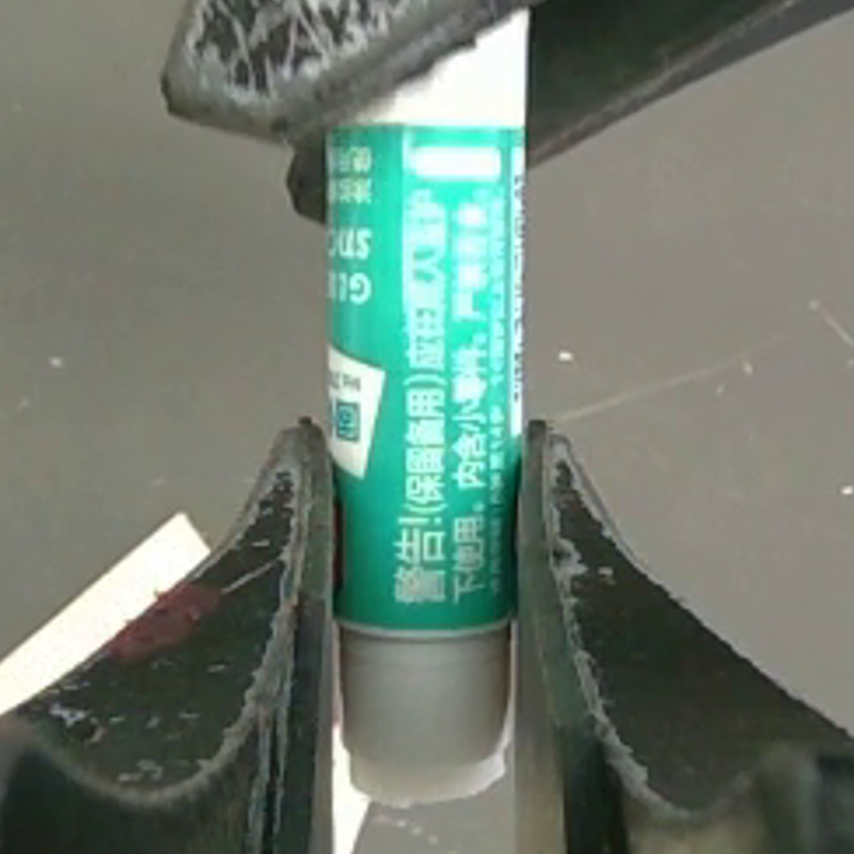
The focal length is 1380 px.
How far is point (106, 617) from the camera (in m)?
0.449
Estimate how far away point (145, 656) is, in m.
0.087
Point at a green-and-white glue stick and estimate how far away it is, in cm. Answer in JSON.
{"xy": [428, 169], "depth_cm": 12.7}
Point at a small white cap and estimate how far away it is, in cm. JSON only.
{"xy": [421, 694], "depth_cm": 8.5}
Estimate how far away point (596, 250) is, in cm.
57.9
